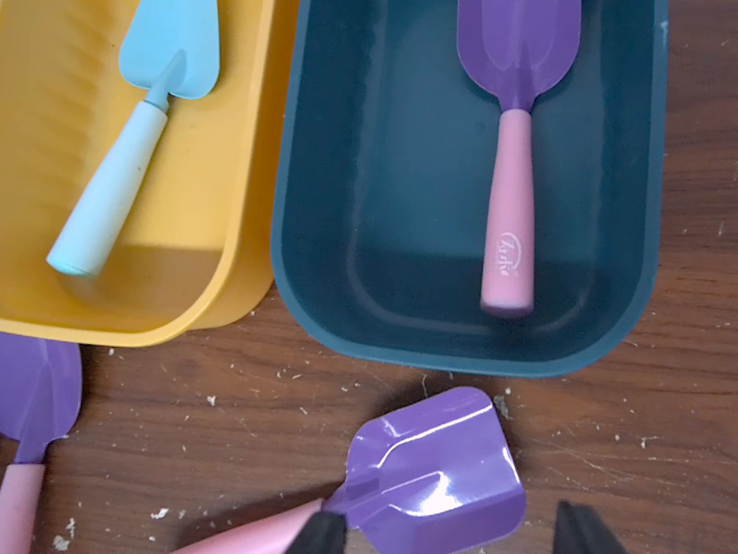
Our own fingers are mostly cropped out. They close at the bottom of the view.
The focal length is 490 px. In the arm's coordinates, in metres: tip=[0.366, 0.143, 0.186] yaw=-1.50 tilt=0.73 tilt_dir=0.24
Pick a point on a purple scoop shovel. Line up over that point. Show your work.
Purple scoop shovel: at (432, 478)
Spot straight below the gripper: (476, 454)
Error right in the image: about -0.022 m
Error up in the image: about -0.011 m
Image right, in the arm's axes = (cos(yaw), sin(yaw)) = (cos(-1.50), sin(-1.50)) = (0.071, -0.997)
Image up, in the arm's axes = (-sin(yaw), cos(yaw)) = (0.997, 0.071)
Move = error right * image right + error up * image up = -0.022 * (0.071, -0.997) + (-0.011) * (0.997, 0.071) = (-0.013, 0.021) m
Goal = tip + move = (0.366, 0.143) + (-0.013, 0.021) = (0.353, 0.164) m
Length of the move = sqrt((-0.013)^2 + 0.021^2) = 0.025 m
Lined up already (within 0.02 m)? 0.025 >= 0.02, so no
